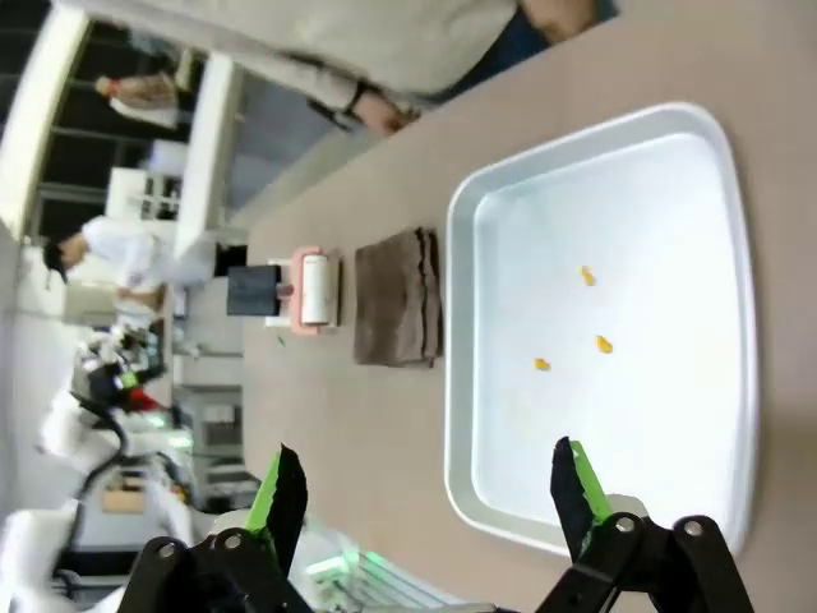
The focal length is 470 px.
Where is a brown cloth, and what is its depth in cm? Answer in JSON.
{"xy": [398, 318], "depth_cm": 57.6}
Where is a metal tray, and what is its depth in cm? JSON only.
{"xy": [631, 198], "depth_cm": 34.7}
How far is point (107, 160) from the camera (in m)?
4.578
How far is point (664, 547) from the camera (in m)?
0.084
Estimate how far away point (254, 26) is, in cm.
49.9
